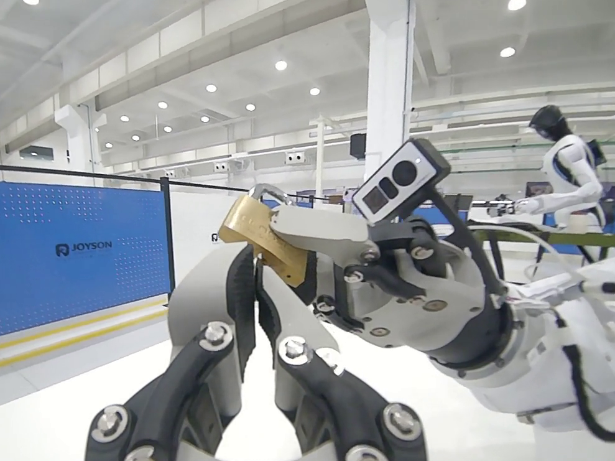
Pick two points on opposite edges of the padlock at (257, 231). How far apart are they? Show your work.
True span: about 4.6 cm
Endpoints: (228, 212), (306, 264)
Span in pixels = sqrt((306 - 228)^2 + (264 - 212)^2) = 94 px
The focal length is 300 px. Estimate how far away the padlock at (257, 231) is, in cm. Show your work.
Depth = focal length * true span / span in pixels = 300 * 4.6 / 94 = 14.7 cm
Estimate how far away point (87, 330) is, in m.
2.07
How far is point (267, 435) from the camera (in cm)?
35.8
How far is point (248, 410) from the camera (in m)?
0.40
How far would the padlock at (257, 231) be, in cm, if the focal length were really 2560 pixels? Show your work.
Depth = focal length * true span / span in pixels = 2560 * 4.6 / 94 = 125.3 cm
